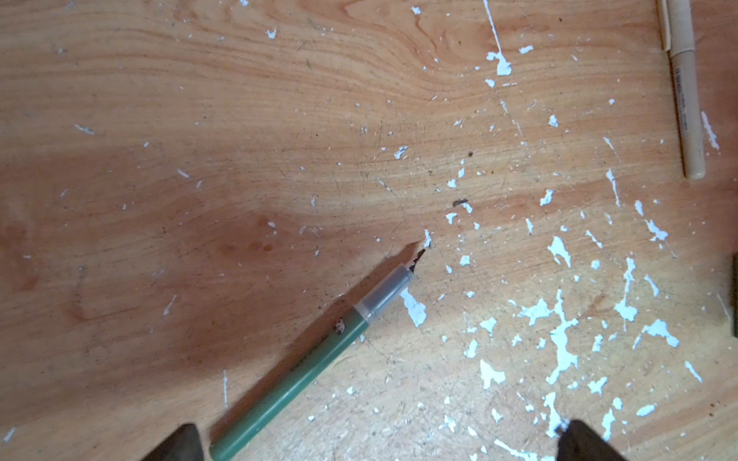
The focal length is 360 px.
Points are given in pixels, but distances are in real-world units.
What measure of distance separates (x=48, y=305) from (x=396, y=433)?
0.156 meters

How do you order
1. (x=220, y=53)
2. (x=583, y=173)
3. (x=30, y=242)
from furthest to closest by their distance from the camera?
(x=583, y=173)
(x=220, y=53)
(x=30, y=242)

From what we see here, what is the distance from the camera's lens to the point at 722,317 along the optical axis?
0.242 meters

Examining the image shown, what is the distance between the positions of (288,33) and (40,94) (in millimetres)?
105

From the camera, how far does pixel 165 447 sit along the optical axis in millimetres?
82

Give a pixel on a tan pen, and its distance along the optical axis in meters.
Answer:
(681, 71), 0.243 meters

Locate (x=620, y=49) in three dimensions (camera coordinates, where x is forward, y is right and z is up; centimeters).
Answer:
(23.8, 16.7, 11.3)

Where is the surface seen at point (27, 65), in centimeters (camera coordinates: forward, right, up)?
(14.8, -13.6, 6.2)

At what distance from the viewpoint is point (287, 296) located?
16.7 cm

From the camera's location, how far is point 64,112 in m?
0.150

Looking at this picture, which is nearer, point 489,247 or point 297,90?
point 297,90

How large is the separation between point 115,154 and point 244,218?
0.186 feet

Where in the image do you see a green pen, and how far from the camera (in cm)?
(316,356), 15.9 cm

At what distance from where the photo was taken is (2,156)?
14.3cm

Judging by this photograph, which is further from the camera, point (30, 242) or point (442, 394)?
point (442, 394)

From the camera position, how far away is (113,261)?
150 millimetres

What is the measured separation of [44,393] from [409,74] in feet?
0.676

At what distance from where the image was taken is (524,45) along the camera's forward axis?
0.709 feet

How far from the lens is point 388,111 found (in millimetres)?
189
